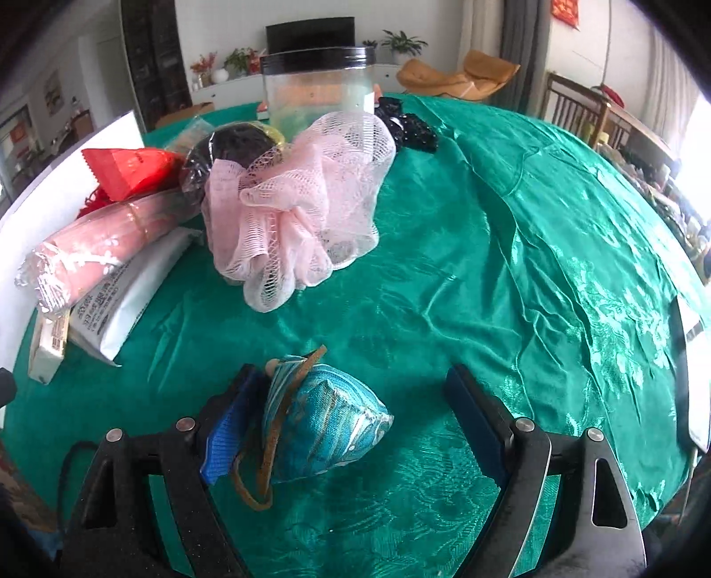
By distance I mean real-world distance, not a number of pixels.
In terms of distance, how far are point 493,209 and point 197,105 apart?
3.010 metres

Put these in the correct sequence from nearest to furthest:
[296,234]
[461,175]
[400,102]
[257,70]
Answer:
[296,234], [461,175], [400,102], [257,70]

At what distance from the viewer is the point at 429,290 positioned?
14.7 centimetres

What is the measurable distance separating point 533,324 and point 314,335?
0.120m

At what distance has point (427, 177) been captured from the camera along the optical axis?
223 millimetres

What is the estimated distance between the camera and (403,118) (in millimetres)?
257

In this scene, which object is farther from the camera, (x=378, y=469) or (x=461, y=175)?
(x=461, y=175)

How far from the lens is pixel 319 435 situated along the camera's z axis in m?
0.078

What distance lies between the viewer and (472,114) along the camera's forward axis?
38.8 centimetres

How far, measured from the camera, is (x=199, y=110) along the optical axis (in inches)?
75.47

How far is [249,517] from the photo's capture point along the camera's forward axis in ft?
0.257

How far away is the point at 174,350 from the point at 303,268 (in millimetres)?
89

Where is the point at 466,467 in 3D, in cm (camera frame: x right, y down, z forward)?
(4.8, 7.2, 9.0)

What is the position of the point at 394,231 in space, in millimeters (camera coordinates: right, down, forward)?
(28, -42, 177)

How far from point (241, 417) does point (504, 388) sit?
11.4 centimetres

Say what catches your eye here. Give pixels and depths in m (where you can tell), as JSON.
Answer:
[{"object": "teal silk pouch", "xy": [323, 423], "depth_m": 0.079}, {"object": "black lid", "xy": [318, 60], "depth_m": 0.125}, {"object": "mesh sponge", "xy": [301, 190]}]

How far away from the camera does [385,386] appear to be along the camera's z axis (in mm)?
115

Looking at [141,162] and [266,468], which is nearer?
[266,468]
